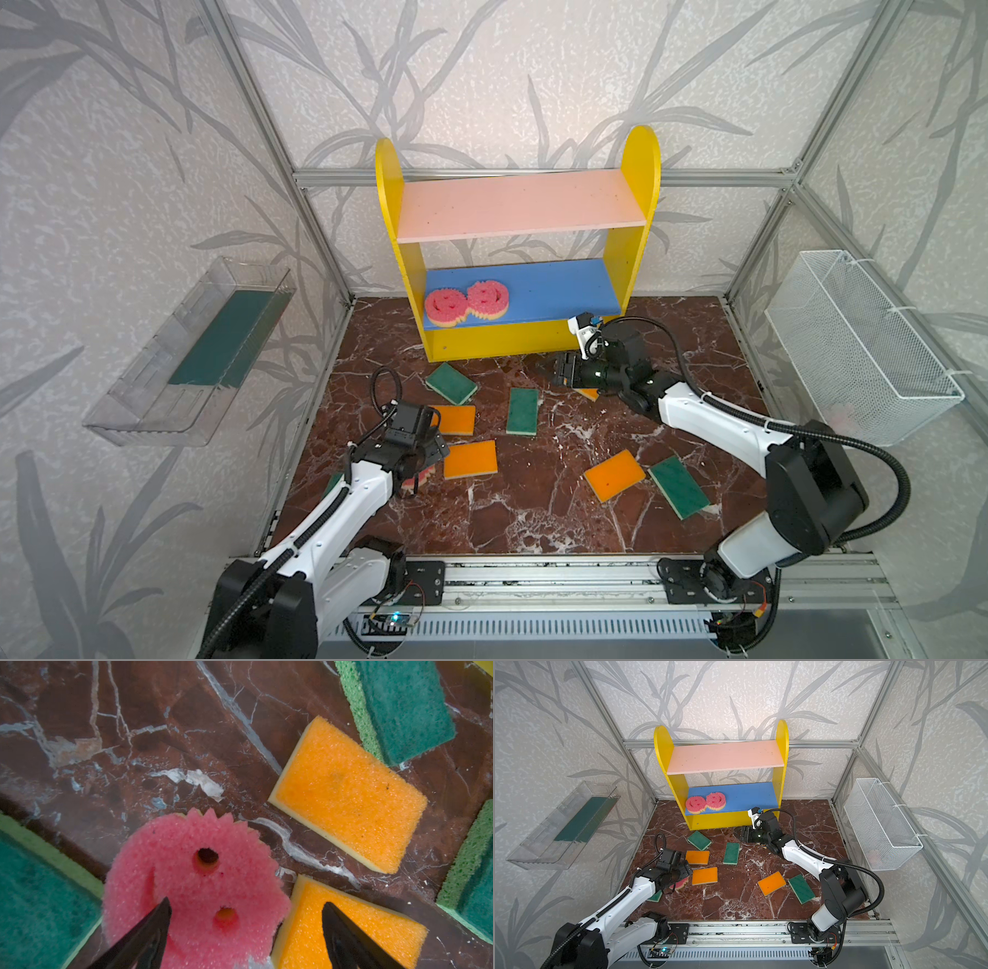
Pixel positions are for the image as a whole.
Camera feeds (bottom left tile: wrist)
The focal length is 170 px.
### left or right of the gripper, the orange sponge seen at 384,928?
right

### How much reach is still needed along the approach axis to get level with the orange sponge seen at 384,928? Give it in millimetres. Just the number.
24

